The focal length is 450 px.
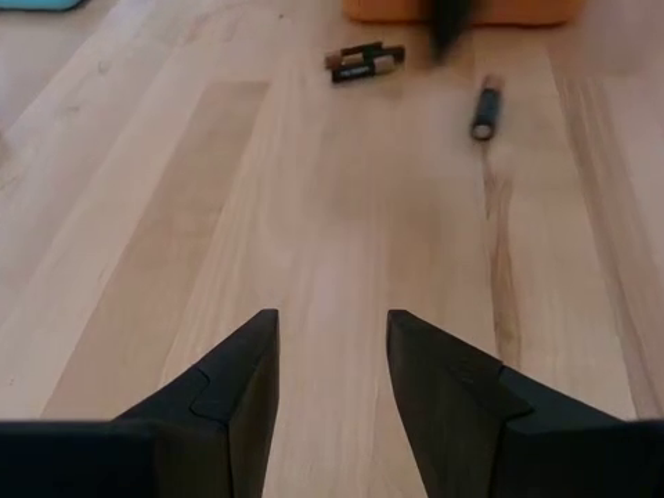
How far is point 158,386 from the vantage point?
0.616 ft

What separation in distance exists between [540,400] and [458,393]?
1.2 centimetres

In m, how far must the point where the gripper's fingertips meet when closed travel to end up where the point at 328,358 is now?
0.085

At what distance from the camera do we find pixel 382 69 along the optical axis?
31.3 cm

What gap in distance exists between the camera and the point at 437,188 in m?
0.245

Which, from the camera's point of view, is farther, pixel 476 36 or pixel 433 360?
pixel 476 36

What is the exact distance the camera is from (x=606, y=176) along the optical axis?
0.792ft

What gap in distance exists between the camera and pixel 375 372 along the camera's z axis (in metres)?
0.185

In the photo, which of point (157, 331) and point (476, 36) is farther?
point (476, 36)

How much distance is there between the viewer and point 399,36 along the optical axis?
1.122 ft

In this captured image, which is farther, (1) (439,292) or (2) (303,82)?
(2) (303,82)

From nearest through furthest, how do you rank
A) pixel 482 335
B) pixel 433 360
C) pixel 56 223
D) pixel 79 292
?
pixel 433 360
pixel 482 335
pixel 79 292
pixel 56 223

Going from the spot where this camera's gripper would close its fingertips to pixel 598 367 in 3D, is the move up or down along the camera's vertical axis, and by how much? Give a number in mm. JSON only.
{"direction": "down", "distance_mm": 26}

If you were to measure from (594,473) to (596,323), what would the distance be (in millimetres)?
169

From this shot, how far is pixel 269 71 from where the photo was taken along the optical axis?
32.9 cm

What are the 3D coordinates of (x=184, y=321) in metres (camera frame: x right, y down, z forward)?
(-0.069, 0.034, 0.206)

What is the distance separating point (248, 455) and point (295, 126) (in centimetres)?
24.5

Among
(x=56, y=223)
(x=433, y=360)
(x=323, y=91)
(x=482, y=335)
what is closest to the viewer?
(x=433, y=360)

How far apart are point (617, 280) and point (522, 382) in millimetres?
163

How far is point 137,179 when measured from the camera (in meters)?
0.269

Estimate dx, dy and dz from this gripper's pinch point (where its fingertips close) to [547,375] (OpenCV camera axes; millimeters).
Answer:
(82, 29, 71)

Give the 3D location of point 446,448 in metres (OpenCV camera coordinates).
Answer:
(0.019, 0.034, 0.077)

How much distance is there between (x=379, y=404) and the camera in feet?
0.584

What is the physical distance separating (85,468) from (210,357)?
0.043 metres

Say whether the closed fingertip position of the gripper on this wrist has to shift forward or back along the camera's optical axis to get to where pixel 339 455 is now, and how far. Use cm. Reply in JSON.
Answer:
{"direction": "forward", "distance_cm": 5.7}

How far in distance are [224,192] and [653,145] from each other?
0.235 metres

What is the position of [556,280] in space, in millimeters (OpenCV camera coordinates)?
(100, 14, 206)
